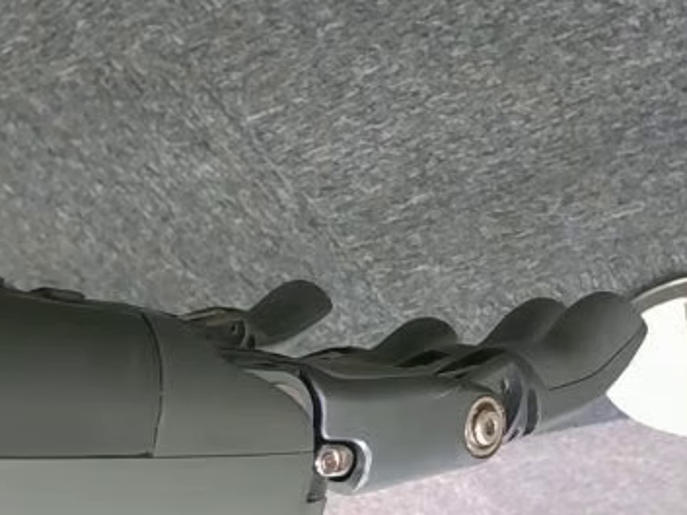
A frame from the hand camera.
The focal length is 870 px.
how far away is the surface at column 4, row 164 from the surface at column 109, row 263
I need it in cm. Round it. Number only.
19
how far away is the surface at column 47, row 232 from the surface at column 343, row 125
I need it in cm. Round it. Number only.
48
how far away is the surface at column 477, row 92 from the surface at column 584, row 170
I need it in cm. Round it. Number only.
14
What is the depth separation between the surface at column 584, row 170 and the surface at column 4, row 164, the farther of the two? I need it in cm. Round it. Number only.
22
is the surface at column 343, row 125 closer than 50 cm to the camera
nope
